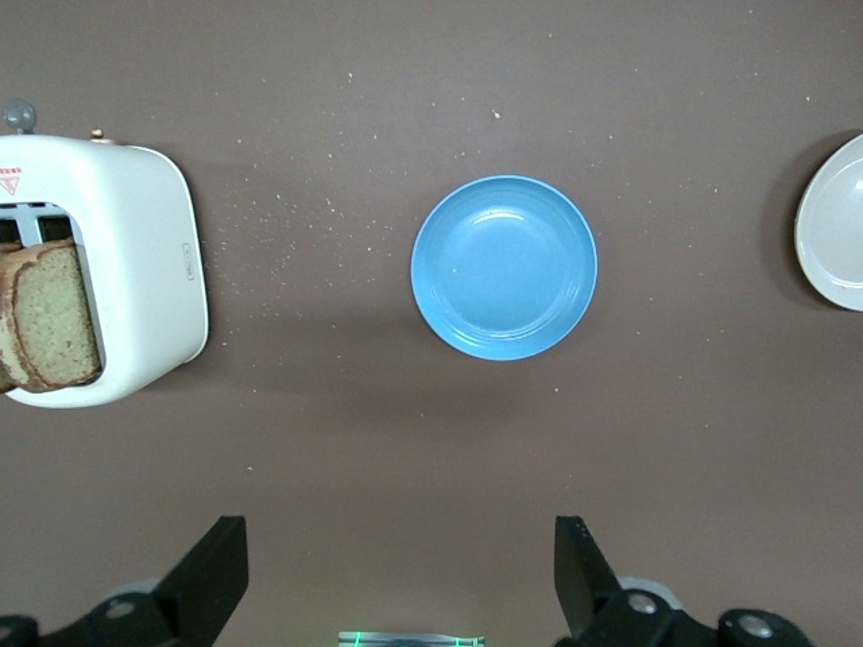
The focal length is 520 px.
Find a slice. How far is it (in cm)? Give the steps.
Location: (49, 353)
Edge pixels: (26, 248), (55, 388)
Span in the image = sqrt((55 - 26)^2 + (388 - 248)^2) = 143 px
Physical span: about 10.4 cm
Distance = focal length * physical span / span in the image = 520 * 10.4 / 143 = 37.8 cm
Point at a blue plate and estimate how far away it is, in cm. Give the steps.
Location: (504, 250)
Edge pixels: (411, 267), (596, 267)
Span in the image = 596 - 411 = 185 px
Physical span: about 19.7 cm
Distance = focal length * physical span / span in the image = 520 * 19.7 / 185 = 55.4 cm
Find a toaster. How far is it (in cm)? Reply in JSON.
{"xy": [112, 196], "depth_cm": 41.5}
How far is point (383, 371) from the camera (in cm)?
60.7
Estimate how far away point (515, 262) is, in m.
0.57
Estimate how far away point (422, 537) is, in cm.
66.2
